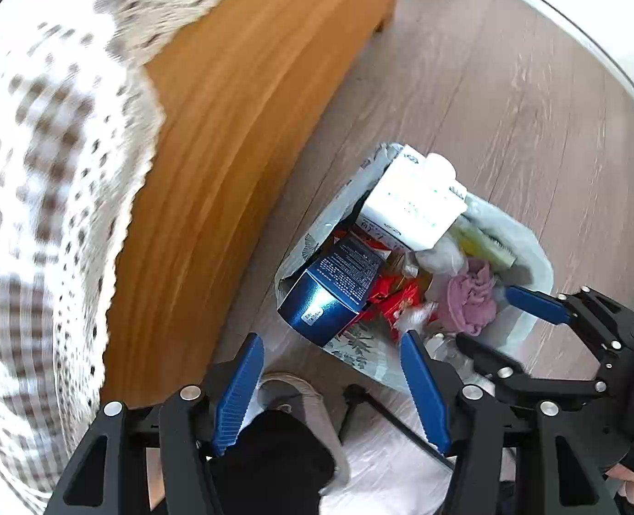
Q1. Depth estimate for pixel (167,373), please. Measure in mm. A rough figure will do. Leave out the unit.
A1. 284

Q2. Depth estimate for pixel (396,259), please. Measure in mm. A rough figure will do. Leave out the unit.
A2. 338

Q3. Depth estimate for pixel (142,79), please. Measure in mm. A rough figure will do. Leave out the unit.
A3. 73

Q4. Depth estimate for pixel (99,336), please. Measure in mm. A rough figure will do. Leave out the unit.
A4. 116

